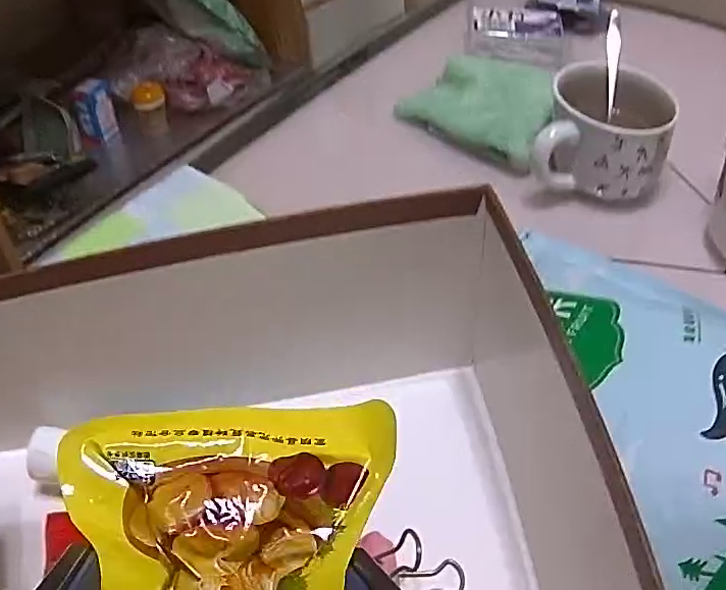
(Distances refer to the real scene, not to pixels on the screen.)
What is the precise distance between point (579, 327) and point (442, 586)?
0.146 meters

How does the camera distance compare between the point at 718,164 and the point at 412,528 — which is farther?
the point at 718,164

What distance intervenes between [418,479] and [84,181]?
81.8 cm

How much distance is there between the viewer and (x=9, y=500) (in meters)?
0.336

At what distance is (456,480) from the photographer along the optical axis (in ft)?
1.103

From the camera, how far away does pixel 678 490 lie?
29.3cm

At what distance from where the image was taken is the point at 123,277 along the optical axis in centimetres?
29.1

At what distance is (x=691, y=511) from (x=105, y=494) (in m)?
0.244

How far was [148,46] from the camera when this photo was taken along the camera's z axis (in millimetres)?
1073

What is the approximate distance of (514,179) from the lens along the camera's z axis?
1.686 ft

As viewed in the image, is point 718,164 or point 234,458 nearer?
point 234,458

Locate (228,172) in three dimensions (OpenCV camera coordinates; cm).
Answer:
(-9.3, -8.8, 53.2)

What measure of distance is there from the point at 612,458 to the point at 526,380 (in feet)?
0.249

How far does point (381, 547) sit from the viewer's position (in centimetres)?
30.7

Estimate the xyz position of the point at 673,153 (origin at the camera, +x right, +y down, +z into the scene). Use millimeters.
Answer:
(238, -110, 541)

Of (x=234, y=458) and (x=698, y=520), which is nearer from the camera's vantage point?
(x=234, y=458)

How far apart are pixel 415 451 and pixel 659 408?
115mm

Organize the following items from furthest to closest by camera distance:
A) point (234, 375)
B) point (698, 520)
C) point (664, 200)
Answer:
point (664, 200), point (234, 375), point (698, 520)

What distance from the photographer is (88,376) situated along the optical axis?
1.078 ft

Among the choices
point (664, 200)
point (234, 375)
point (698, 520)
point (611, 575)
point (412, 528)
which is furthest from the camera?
point (664, 200)

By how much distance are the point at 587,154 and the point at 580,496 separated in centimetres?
27.9

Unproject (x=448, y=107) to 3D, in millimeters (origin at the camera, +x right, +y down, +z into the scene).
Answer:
(66, -138, 552)

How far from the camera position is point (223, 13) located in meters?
1.098
